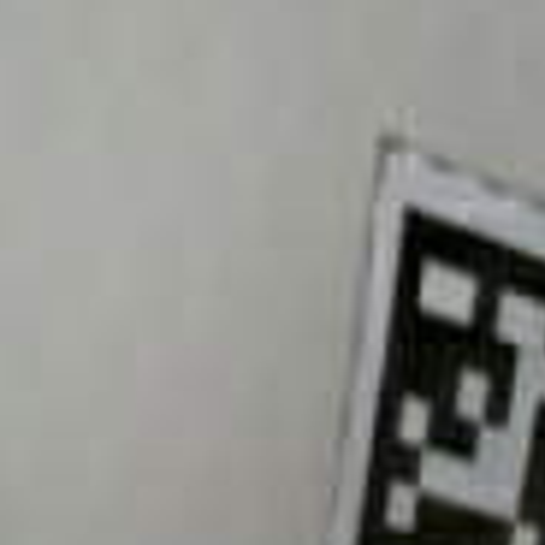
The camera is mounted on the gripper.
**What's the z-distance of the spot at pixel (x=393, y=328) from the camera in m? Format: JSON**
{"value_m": 0.082}

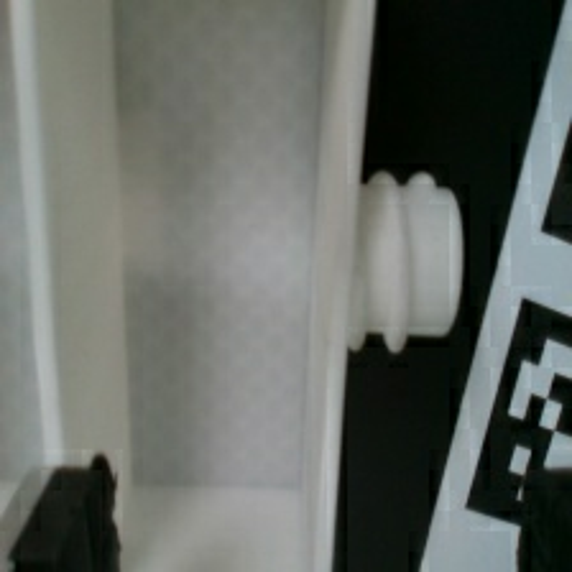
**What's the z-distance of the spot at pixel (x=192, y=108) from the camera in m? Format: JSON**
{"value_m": 0.117}

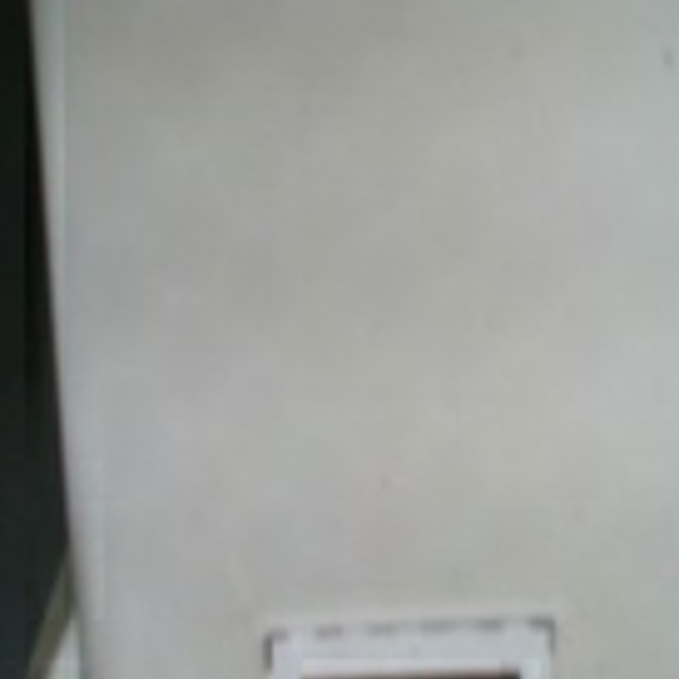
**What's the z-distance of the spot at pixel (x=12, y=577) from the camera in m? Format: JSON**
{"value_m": 0.247}

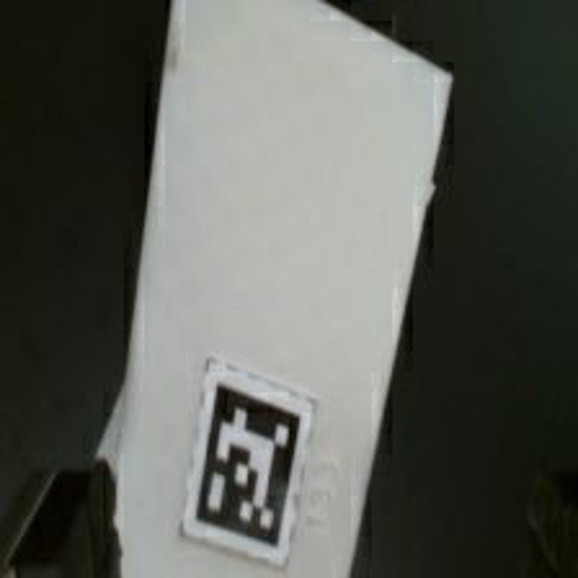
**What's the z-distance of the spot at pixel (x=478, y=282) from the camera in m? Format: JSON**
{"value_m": 0.279}

